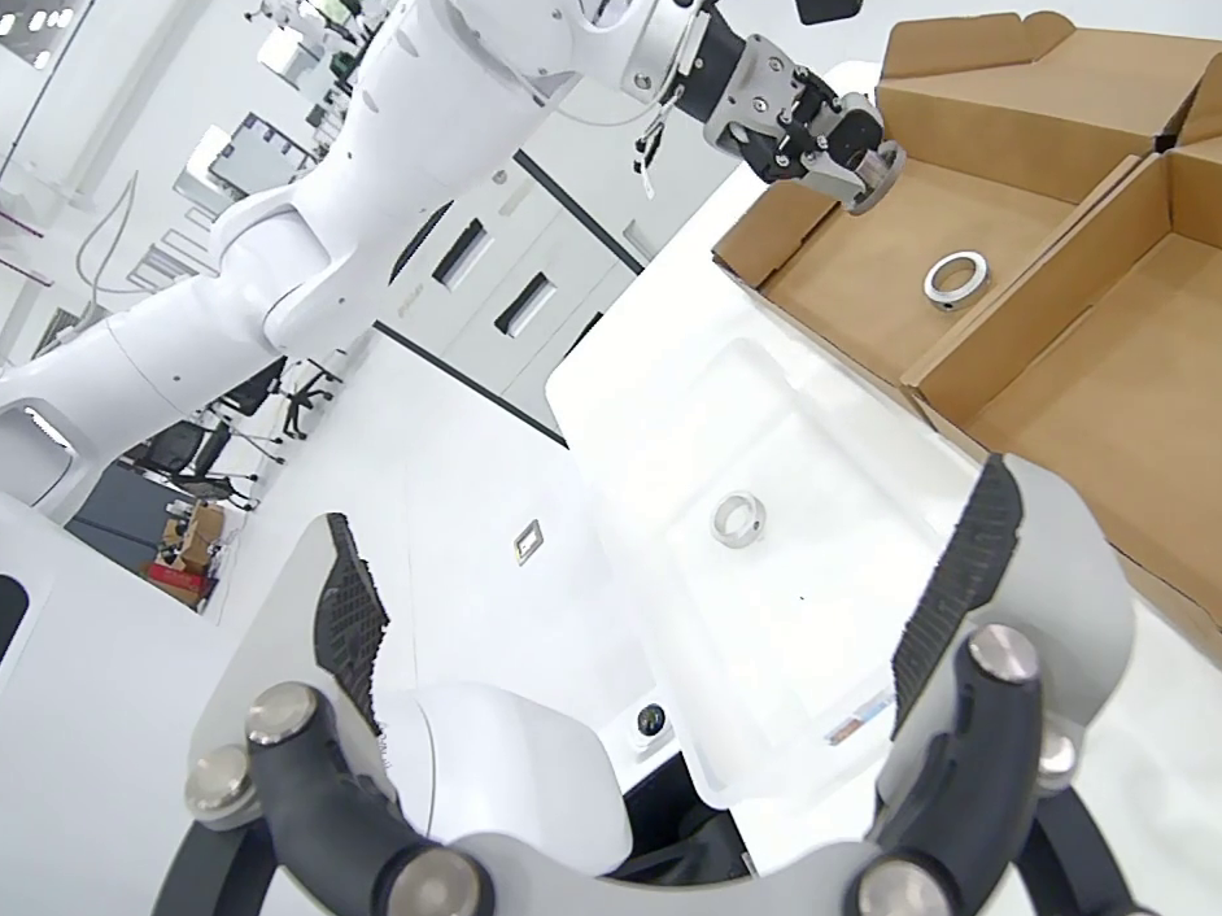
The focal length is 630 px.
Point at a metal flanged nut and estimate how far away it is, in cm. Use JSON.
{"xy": [947, 300], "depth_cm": 49.0}
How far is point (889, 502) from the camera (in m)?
0.458
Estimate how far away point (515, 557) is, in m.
2.155
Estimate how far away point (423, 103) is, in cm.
39.6
